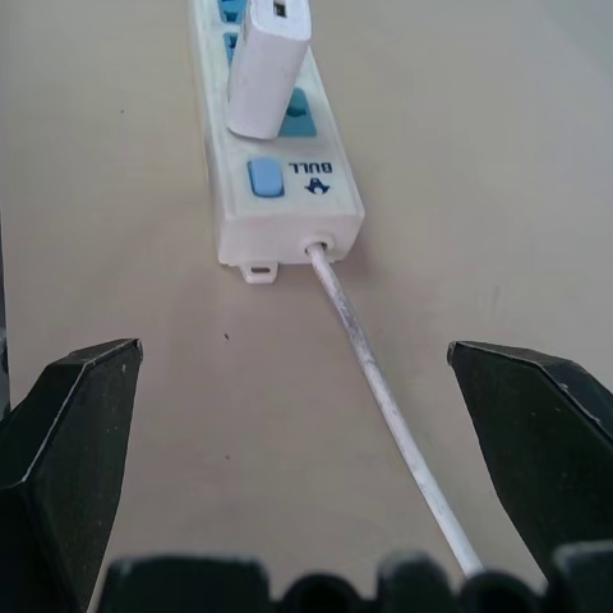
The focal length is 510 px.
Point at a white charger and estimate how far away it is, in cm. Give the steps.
Position in the image: (267, 52)
Endpoints: (233, 57), (298, 74)
Apparent span = sqrt((298 - 233)**2 + (74 - 57)**2) = 67 px
Actual span ~ 2.3 cm
Depth = focal length * actual span / apparent span = 510 * 2.3 / 67 = 17.5 cm
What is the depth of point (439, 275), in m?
0.216
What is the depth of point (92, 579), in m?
0.071
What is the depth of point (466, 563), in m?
0.142
